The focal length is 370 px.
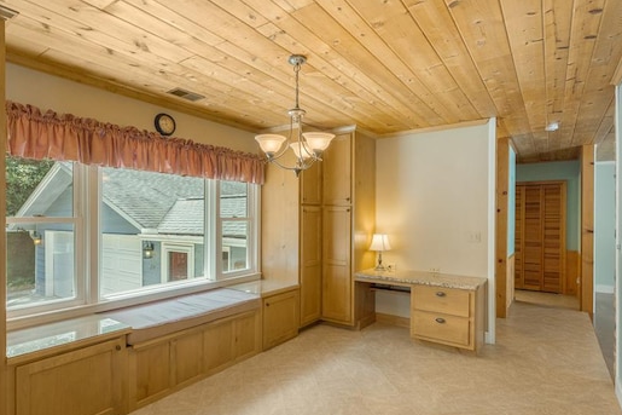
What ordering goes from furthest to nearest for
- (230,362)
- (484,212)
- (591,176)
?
(591,176)
(484,212)
(230,362)

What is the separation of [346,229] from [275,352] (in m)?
1.59

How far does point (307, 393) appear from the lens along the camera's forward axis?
110 inches

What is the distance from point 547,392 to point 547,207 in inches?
190

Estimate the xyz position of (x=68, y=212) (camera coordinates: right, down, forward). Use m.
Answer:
(-1.87, 0.04, 2.73)

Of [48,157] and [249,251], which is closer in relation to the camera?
[48,157]

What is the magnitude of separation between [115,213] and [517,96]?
3.66 m

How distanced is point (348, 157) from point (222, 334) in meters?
2.38

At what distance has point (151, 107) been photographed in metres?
3.24

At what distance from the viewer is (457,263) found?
426cm

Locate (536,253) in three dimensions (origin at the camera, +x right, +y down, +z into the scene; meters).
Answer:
(4.08, 0.84, 6.82)

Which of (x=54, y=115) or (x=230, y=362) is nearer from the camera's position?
(x=54, y=115)

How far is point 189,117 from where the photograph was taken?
3609 mm

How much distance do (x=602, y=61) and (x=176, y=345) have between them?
366cm

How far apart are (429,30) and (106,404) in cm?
306

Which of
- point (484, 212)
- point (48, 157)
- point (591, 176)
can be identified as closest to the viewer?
point (48, 157)

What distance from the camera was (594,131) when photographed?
4.70 meters

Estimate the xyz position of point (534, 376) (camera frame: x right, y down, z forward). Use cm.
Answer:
(188, 143, 314)

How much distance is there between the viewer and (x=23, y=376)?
1923mm

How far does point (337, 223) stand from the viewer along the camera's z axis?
4412 mm

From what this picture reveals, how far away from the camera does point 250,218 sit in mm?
4335

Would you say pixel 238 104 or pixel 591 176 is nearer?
pixel 238 104

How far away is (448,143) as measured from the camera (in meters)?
4.34
